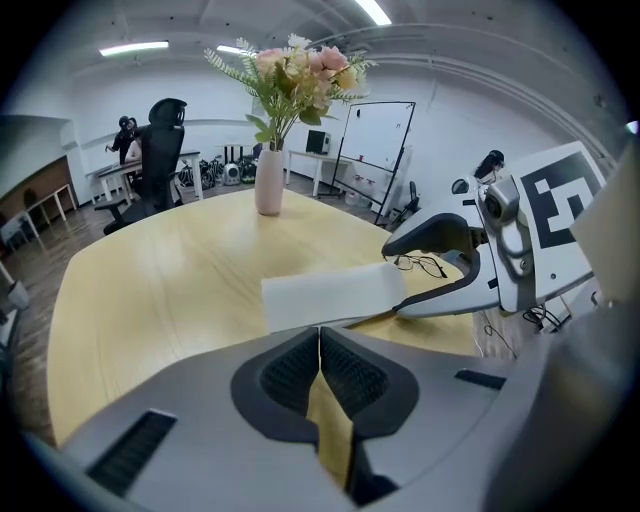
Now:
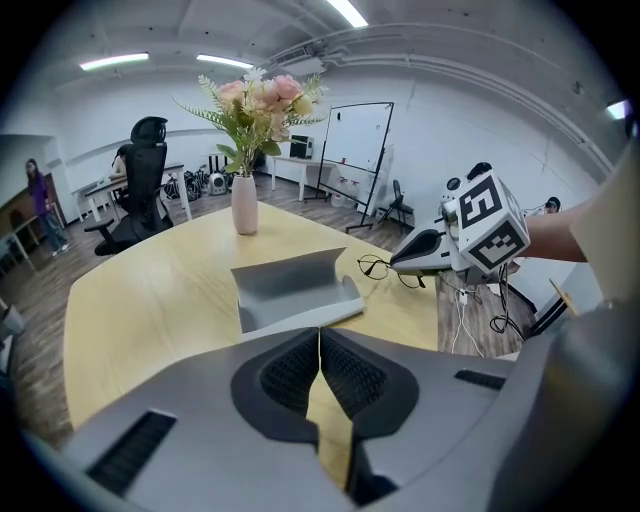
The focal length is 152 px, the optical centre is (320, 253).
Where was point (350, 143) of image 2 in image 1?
[368, 141]
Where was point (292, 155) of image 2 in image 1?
[308, 150]
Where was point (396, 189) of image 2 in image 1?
[412, 191]
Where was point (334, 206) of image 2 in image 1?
[348, 204]
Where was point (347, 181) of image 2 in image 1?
[362, 179]
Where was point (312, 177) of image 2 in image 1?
[327, 174]
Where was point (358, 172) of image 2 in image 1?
[375, 171]
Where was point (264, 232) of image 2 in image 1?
[286, 215]
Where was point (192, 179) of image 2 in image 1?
[207, 168]
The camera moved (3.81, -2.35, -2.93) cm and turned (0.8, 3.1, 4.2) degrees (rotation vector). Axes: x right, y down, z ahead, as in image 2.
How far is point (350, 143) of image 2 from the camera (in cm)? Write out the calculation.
In image 1: (368, 141)
Lens distortion: too large to triangulate
Depth ≈ 201.9 cm
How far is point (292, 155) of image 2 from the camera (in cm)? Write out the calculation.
In image 1: (308, 150)
Lens distortion: too large to triangulate
Depth ≈ 320.5 cm
